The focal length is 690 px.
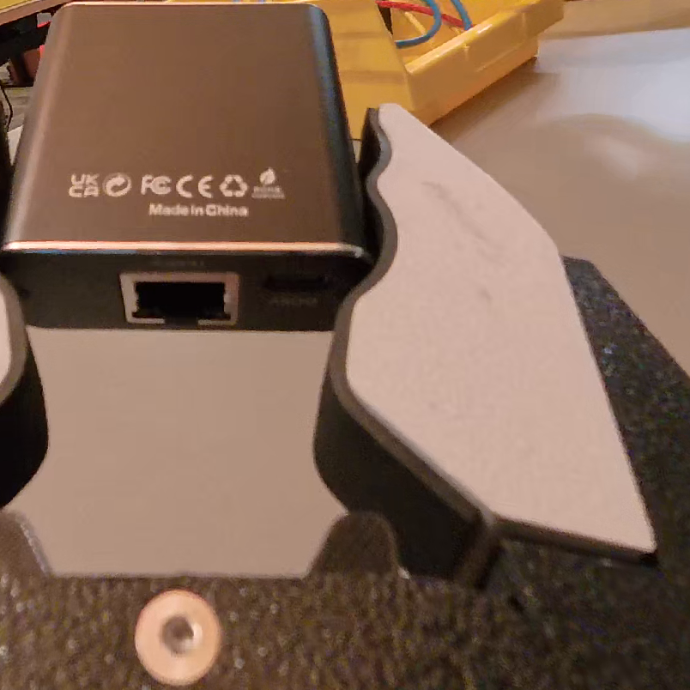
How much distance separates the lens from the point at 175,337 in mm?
310

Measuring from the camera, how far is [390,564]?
6.5cm

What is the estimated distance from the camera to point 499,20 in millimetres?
469

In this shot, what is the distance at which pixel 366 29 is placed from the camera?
1.311ft

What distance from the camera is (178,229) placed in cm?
9.1

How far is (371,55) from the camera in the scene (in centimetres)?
41.1

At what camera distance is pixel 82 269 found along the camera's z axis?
0.089 metres

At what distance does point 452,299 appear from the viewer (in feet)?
0.291

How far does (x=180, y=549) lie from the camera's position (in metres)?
0.221
